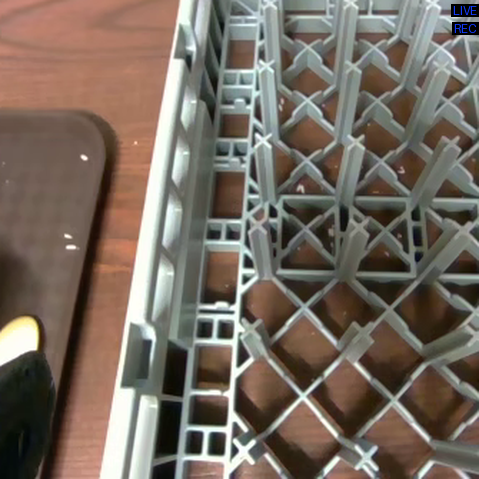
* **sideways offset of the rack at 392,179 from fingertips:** right by 84 mm
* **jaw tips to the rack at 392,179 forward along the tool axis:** 239 mm
